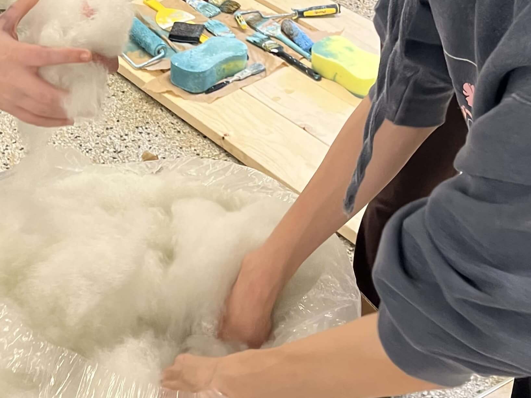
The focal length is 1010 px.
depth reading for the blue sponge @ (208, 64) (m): 1.95
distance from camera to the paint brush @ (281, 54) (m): 2.04
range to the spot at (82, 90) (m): 1.00
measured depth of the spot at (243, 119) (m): 1.90
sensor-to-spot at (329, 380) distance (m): 0.88
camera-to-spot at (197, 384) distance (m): 0.94
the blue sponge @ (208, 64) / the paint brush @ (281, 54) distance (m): 0.18
